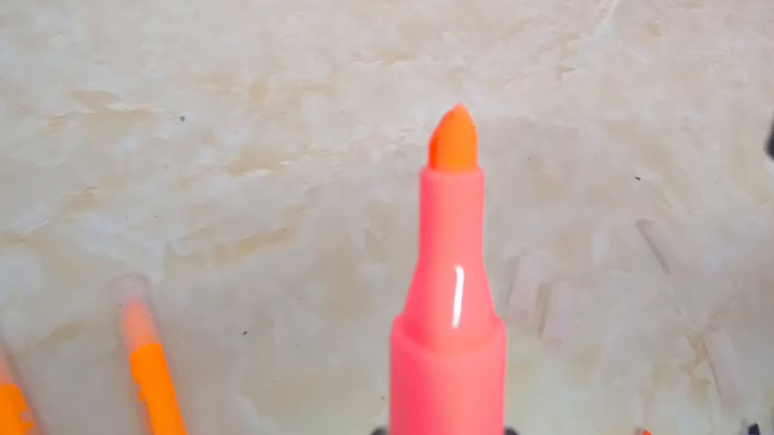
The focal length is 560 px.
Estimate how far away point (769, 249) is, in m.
0.414
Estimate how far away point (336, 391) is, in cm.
28.5
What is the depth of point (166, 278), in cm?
29.9
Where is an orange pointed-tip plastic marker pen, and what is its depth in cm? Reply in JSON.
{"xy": [447, 338], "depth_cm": 6.7}
